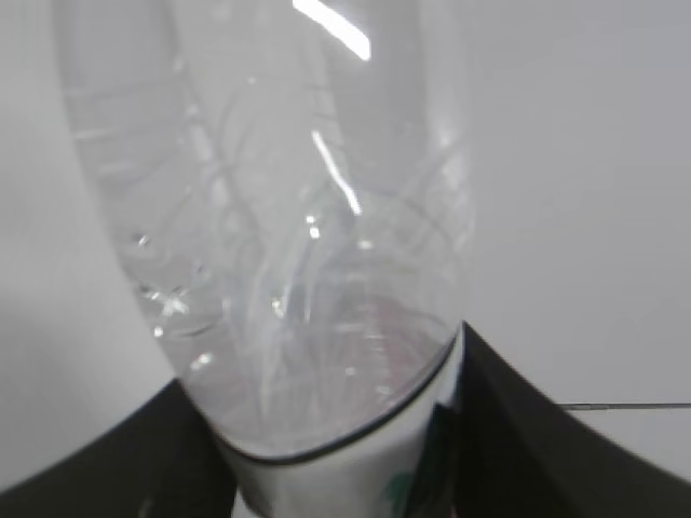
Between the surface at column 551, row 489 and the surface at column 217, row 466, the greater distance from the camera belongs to the surface at column 217, row 466.
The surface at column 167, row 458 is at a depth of 70 millimeters.
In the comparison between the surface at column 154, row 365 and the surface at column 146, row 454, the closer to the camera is the surface at column 146, row 454.
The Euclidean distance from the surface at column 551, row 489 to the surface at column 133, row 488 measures 49 millimeters.
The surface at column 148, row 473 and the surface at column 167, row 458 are 4 millimeters apart.
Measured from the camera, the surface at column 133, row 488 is 63 millimeters away.
